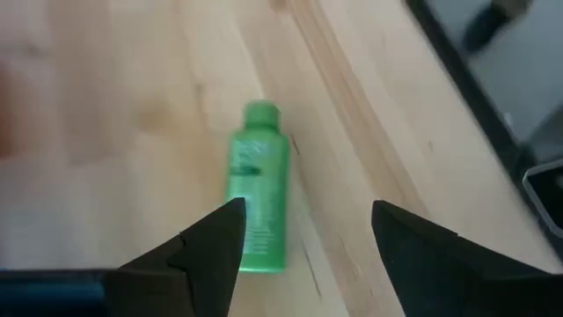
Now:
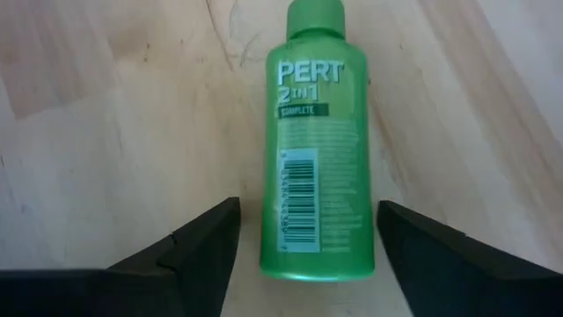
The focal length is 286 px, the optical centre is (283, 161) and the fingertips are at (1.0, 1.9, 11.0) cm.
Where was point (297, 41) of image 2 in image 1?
[249, 129]
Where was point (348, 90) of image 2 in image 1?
[275, 160]
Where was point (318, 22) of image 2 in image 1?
[261, 119]
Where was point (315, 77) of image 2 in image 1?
[257, 152]
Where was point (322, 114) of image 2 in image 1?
[258, 174]
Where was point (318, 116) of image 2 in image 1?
[256, 175]
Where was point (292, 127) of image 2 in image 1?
[240, 180]
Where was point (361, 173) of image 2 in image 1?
[278, 209]
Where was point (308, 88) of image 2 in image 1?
[252, 158]
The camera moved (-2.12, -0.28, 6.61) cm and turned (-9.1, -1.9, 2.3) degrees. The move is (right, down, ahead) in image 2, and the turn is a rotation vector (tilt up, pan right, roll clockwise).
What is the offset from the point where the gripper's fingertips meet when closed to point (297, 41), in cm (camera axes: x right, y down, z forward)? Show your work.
Match in image 1: (249, 129)
Lens distortion: small
Without the rotation = (249, 129) rotated by (9.1, 1.9, -2.3) degrees = (255, 83)
Disparity in x = 255 − 297 = -42 px
Pixels from centre = 255 − 283 = -28 px
Depth = (focal length × move right − pixels from centre × move ahead) ÷ disparity = (286 × (-2.12) − (-28) × 6.61) ÷ (-42) = (-606.32 − (-185.08)) ÷ (-42) = -421.24 ÷ (-42) = 10.0 cm
Right of the camera = (x − centre x) × depth ÷ focal length = (297 − 283) × 10.0 ÷ 286 = 0.5 cm
Down from the camera = (y − centre y) × depth ÷ focal length = (41 − 161) × 10.0 ÷ 286 = -4.2 cm
From the fingertips = (right, down, depth) − fingertips = (0.5, -4.2, 10.0) − (1.0, 1.9, 11.0) = (-0.5, -6.1, -1.0) cm
Is that point where the fingertips would close? no
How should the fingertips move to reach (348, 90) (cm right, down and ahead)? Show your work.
Match in image 1: (275, 160)
Lens distortion: small
Without the rotation = (275, 160) rotated by (9.1, 1.9, -2.3) degrees = (284, 114)
Disparity in x = 284 − 348 = -64 px
Pixels from centre = 284 − 283 = 1 px
Depth = (focal length × move right − pixels from centre × move ahead) ÷ disparity = (286 × (-2.12) − 1 × 6.61) ÷ (-64) = (-606.32 − 6.61) ÷ (-64) = -612.93 ÷ (-64) = 9.6 cm
Right of the camera = (x − centre x) × depth ÷ focal length = (348 − 283) × 9.6 ÷ 286 = 2.2 cm
Down from the camera = (y − centre y) × depth ÷ focal length = (90 − 161) × 9.6 ÷ 286 = -2.4 cm
From the fingertips = (right, down, depth) − fingertips = (2.2, -2.4, 9.6) − (1.0, 1.9, 11.0) = (1.2, -4.3, -1.4) cm
Is that point where the fingertips would close? no
